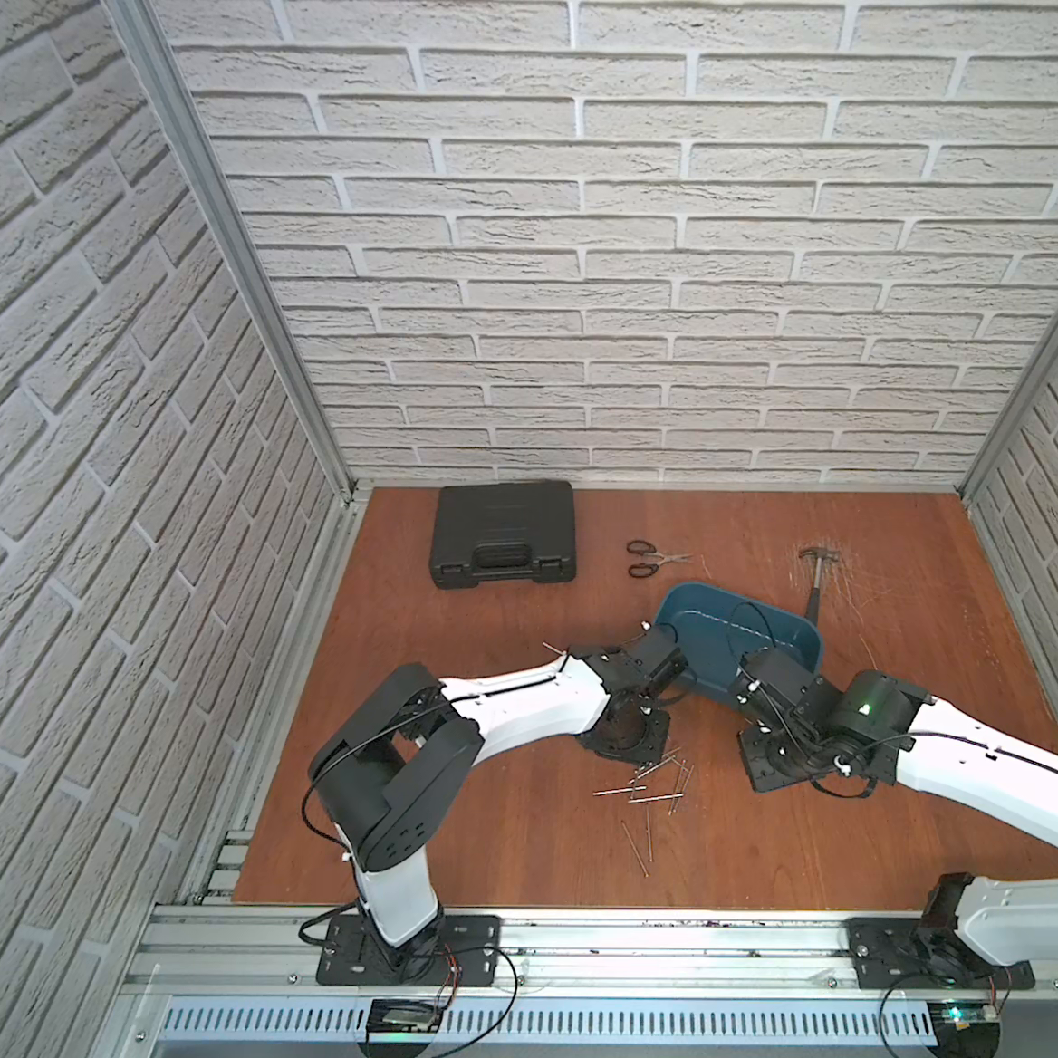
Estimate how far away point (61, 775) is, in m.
0.642
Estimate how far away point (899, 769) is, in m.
0.525
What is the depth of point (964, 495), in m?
1.248
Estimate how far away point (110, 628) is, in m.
0.699
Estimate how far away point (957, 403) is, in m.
1.128
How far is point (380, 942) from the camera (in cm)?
61.5
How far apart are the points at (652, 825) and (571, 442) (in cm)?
66.7
